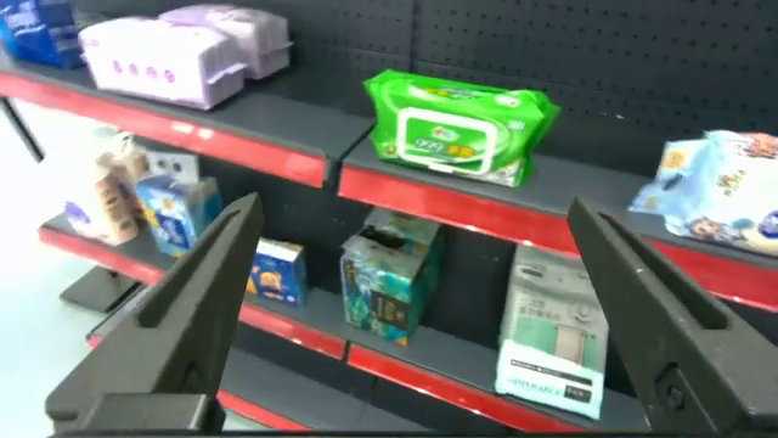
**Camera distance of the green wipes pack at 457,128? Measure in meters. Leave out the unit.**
0.448

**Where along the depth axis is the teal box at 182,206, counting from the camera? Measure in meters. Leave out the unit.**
0.752

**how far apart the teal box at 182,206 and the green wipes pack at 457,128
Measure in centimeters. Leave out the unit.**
56.2

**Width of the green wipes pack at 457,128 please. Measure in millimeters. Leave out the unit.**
105

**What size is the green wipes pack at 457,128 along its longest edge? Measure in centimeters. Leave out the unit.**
18.6

